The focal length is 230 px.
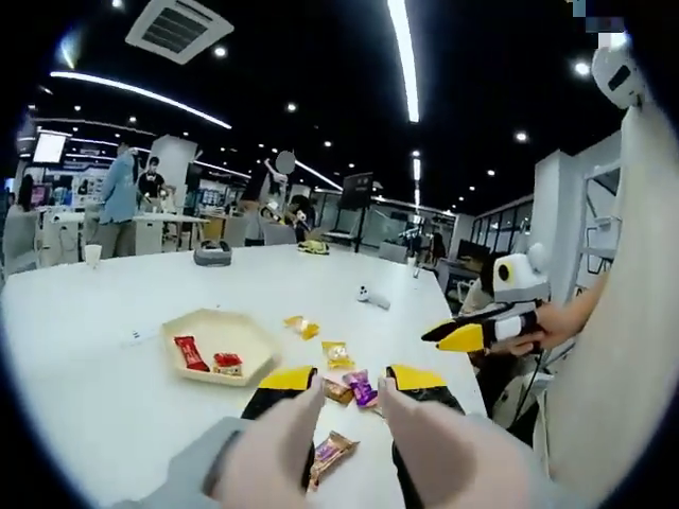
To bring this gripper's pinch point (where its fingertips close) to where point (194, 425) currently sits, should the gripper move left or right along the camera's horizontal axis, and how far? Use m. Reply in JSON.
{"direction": "left", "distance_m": 0.174}

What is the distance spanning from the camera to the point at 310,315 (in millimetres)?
562

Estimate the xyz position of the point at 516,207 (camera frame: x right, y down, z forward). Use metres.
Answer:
(3.981, -1.295, 4.107)

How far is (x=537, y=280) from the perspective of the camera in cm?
21.0

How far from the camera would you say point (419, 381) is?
3.27 inches

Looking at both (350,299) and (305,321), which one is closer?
(305,321)

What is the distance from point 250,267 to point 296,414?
897 mm

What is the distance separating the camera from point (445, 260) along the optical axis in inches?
131.49

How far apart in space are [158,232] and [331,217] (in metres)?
4.355

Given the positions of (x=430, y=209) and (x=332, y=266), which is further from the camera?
(x=430, y=209)

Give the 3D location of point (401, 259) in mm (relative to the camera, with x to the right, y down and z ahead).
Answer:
(1286, -65, 5294)

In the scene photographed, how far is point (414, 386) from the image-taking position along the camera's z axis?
0.259 feet

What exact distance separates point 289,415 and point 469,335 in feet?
0.661

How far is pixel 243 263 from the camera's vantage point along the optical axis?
912mm

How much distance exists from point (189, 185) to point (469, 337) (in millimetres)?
4068

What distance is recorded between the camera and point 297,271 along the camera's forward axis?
0.972 m

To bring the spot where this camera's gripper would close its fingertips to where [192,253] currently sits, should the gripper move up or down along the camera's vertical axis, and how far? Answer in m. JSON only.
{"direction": "up", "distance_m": 0.088}

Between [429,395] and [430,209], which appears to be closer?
[429,395]

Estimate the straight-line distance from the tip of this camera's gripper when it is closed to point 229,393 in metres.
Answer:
0.231

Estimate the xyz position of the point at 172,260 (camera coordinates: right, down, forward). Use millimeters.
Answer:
(-704, -7, 698)

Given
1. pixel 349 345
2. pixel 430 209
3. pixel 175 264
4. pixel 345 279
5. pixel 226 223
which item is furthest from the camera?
pixel 430 209

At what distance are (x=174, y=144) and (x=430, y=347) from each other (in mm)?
6039

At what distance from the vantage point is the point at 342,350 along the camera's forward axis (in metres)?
0.391

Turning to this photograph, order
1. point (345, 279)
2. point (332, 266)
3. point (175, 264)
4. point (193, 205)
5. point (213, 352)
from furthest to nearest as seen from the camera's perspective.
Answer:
point (193, 205), point (332, 266), point (345, 279), point (175, 264), point (213, 352)

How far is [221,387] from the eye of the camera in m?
0.239

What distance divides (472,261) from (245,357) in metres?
3.317

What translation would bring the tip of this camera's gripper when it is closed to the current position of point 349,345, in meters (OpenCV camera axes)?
(0.006, 0.125, 0.327)
